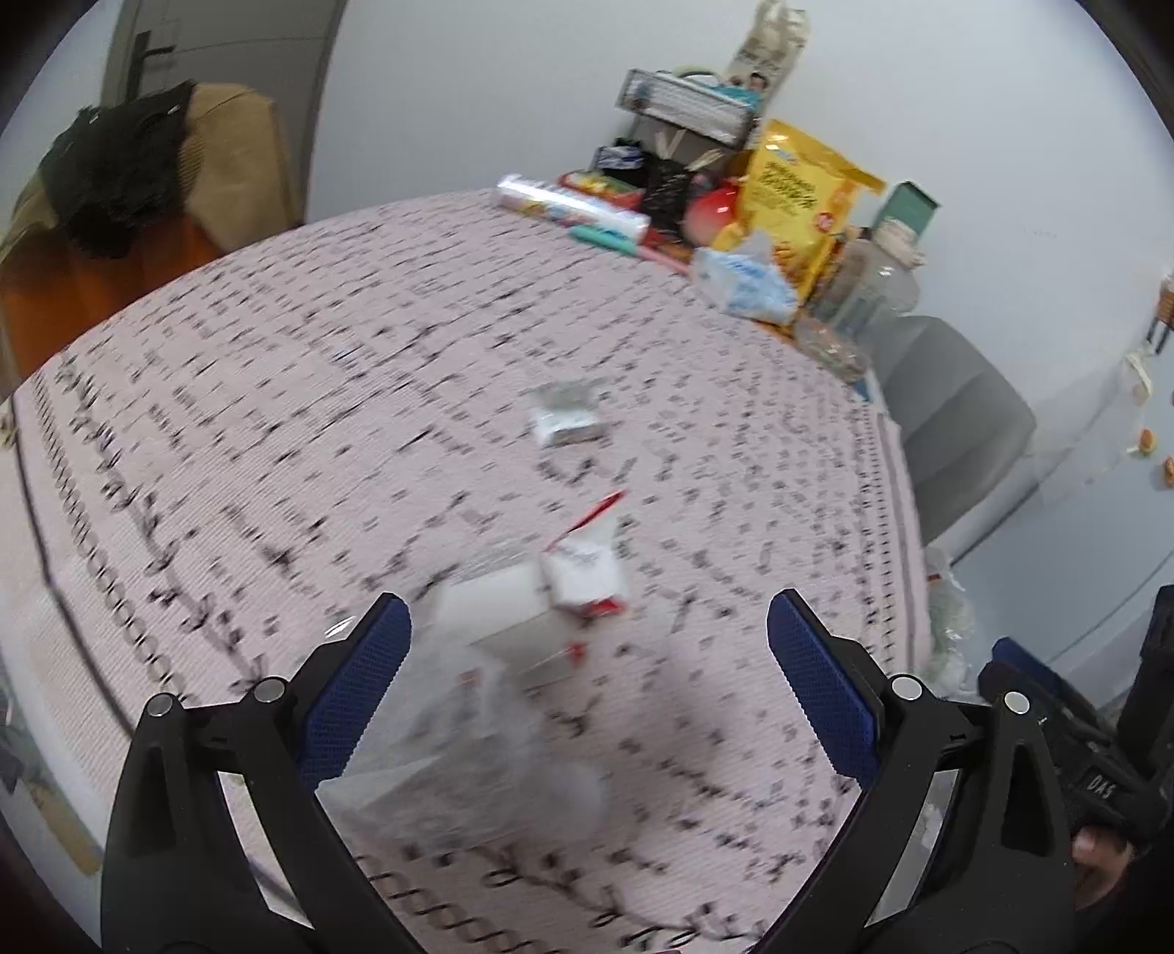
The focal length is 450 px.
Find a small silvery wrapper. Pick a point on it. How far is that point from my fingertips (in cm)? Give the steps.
Where the fingertips would meet: at (585, 588), depth: about 13.1 cm
Small silvery wrapper: at (564, 415), depth: about 25.8 cm
Ahead = object depth - fingertip depth = 25.8 - 13.1 = 12.7 cm
Right of the fingertips: about -1.2 cm
Down from the fingertips: about -6.6 cm
Total distance = sqrt(ahead^2 + right^2 + down^2) = sqrt(12.7^2 + (-1.2)^2 + (-6.6)^2) = 14.4 cm
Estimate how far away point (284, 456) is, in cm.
18.8
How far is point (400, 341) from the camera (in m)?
0.272
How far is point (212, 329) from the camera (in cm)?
22.1
